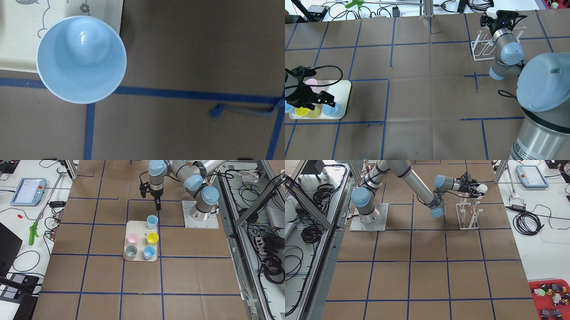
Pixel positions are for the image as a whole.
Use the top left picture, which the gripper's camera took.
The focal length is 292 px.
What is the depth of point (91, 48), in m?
0.32
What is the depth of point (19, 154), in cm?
36.0
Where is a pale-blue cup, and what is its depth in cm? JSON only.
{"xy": [81, 59], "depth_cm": 32.6}
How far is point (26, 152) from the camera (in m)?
0.36
